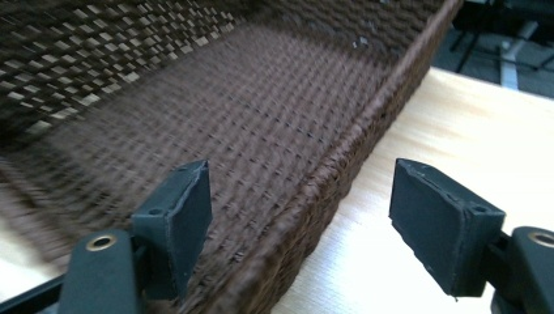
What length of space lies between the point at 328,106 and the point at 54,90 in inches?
10.31

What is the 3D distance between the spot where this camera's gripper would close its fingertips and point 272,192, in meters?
0.123

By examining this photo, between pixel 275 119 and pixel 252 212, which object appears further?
pixel 275 119

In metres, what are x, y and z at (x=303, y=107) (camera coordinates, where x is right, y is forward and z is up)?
(0.029, 0.300, 0.051)

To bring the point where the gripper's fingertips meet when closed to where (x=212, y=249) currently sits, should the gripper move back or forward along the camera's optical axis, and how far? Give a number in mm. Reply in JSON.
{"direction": "forward", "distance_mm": 89}

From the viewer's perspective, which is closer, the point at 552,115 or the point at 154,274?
the point at 154,274

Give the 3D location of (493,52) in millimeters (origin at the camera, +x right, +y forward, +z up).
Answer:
(1361, 1769, 651)

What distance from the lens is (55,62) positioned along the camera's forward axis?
0.247 metres

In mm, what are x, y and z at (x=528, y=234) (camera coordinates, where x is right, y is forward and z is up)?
(55, 62, -17)

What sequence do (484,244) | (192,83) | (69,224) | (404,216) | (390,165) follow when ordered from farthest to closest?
(192,83)
(390,165)
(69,224)
(404,216)
(484,244)

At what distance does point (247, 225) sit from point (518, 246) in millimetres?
174

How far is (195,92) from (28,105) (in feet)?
0.475

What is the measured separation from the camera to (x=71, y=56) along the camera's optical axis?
255mm

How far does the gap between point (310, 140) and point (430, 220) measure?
19.5 centimetres

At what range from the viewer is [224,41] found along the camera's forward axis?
1.245ft

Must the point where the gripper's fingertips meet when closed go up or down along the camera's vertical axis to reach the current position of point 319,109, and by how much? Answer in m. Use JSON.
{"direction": "up", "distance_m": 0.057}

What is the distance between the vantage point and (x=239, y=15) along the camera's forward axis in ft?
1.329

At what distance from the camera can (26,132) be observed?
9.93 inches

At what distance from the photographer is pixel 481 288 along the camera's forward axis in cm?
7.1

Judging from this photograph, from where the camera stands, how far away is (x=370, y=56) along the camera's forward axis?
0.364 metres

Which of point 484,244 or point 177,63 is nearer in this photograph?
point 484,244

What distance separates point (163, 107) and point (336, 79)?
19.6cm

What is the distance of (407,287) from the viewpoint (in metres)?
0.195

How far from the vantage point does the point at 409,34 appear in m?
0.342

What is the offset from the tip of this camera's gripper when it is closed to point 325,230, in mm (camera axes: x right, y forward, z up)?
(29, 106, -50)

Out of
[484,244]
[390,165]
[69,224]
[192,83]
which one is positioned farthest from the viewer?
[192,83]

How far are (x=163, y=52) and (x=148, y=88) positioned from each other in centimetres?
5.3
